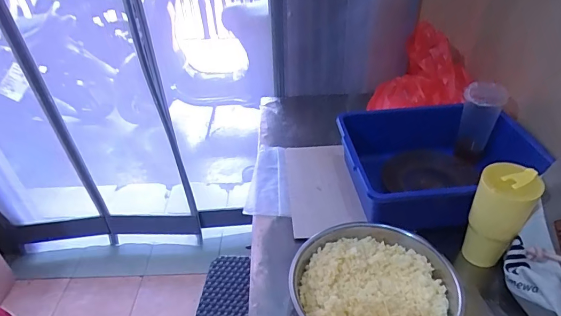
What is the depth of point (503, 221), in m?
0.644
